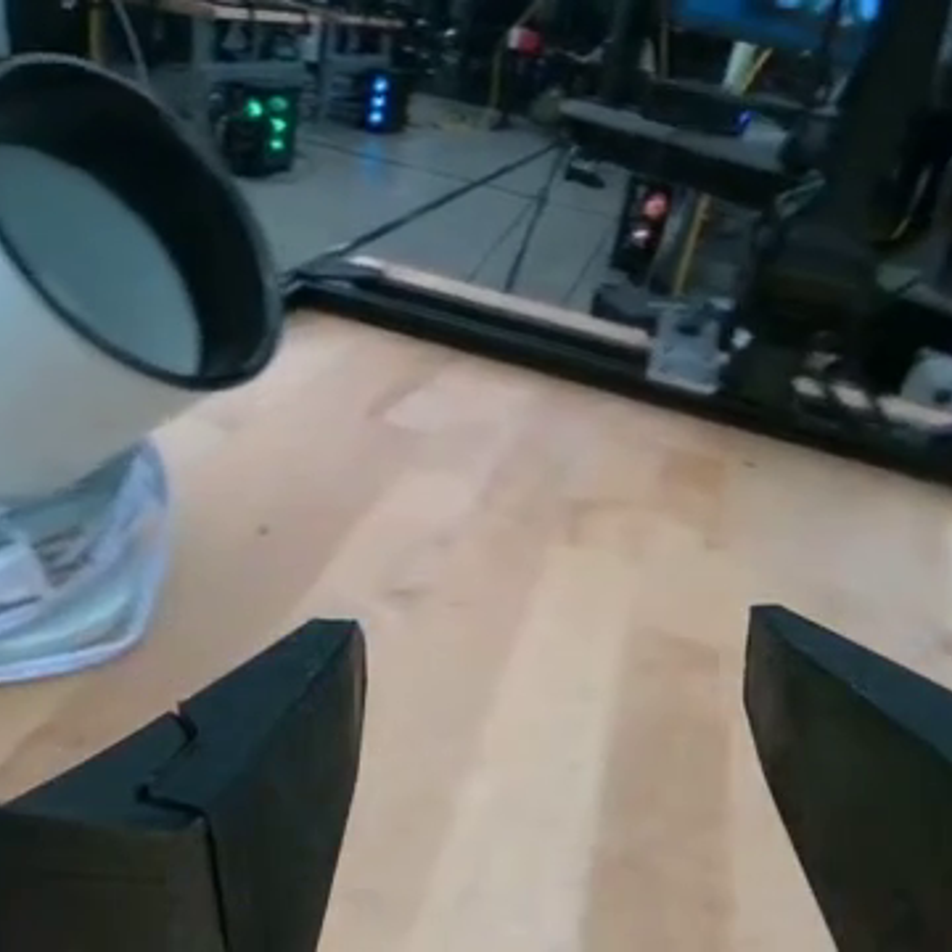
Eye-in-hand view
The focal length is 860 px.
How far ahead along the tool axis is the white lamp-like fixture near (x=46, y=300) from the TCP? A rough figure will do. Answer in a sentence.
The forward offset of the white lamp-like fixture from the gripper's fingertips along the gripper's pointing direction is 12 cm.

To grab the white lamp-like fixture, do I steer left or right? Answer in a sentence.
To bring the tool in line with the white lamp-like fixture, nudge it left.

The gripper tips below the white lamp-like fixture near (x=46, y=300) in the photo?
Yes.

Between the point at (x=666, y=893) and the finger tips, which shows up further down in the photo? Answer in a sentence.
In the photo, the point at (x=666, y=893) appears further down.

